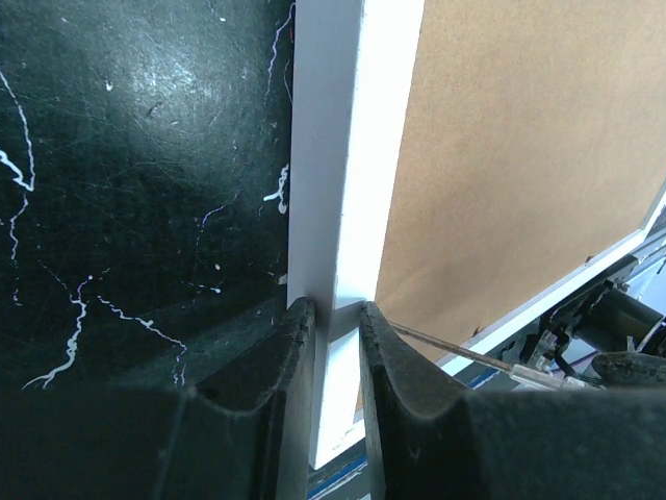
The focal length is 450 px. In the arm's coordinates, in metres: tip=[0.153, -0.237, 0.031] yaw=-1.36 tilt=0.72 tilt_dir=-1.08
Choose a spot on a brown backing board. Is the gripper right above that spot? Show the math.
Brown backing board: pixel (564, 88)
Spot straight below the gripper: (336, 307)
Gap right in the image ~ 0.111 m
Gap up in the image ~ 0.049 m
Image right, in the arm's axes = (cos(yaw), sin(yaw)) = (cos(-1.36), sin(-1.36)) = (0.209, -0.978)
Image up, in the arm's axes = (-sin(yaw), cos(yaw)) = (0.978, 0.209)
Move = gap right * image right + gap up * image up = 0.111 * (0.209, -0.978) + 0.049 * (0.978, 0.209) = (0.071, -0.098) m
New position = tip + move = (0.153, -0.237) + (0.071, -0.098) = (0.224, -0.335) m
Distance to move = sqrt(0.071**2 + (-0.098)**2) = 0.121 m
Lined up (within 0.02 m)? 0.121 >= 0.02, so no
